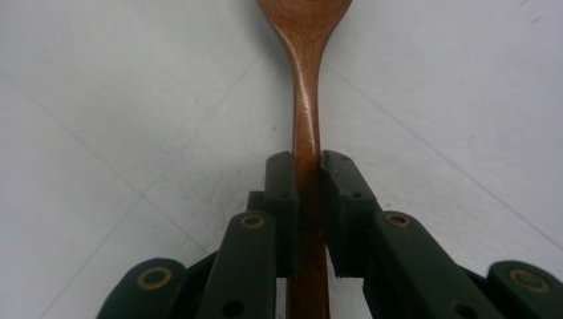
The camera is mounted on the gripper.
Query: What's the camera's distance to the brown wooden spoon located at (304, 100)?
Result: roughly 92 millimeters
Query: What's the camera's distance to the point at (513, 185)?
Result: roughly 118 millimeters
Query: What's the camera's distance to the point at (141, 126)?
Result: roughly 121 millimeters
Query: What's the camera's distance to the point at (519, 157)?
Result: roughly 119 millimeters
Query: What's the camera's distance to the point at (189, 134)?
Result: roughly 121 millimeters
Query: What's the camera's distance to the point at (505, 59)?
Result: roughly 120 millimeters
